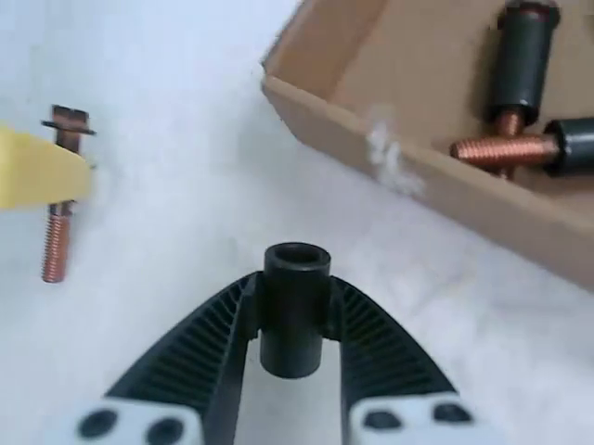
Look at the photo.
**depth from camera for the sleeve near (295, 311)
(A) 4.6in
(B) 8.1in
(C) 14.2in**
(A)

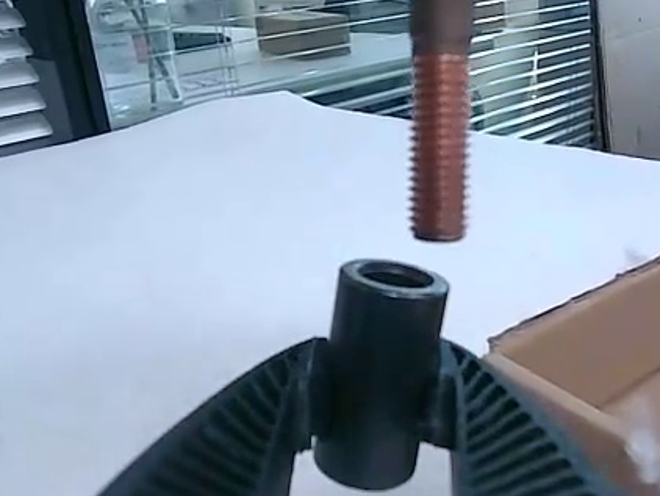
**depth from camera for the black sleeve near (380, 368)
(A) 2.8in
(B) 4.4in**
(B)

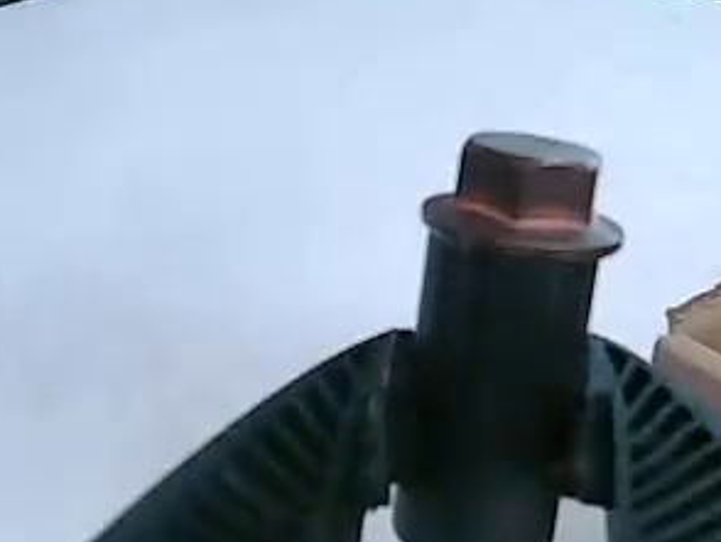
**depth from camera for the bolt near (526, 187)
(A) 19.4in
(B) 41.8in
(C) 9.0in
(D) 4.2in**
(D)

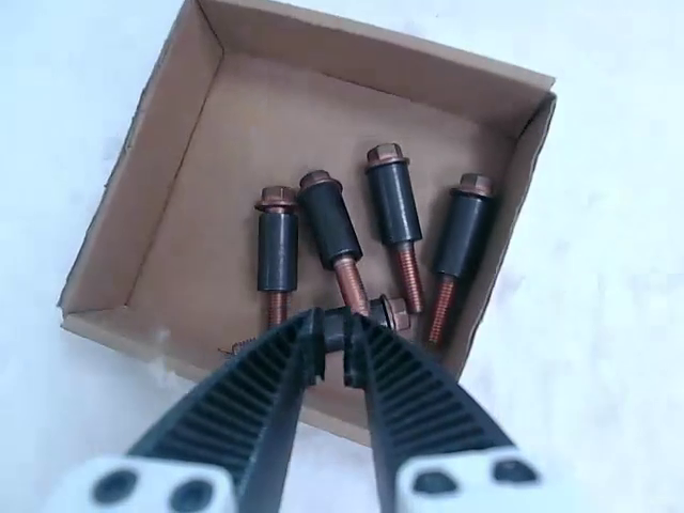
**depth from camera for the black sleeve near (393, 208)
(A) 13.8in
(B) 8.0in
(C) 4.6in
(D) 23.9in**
(B)

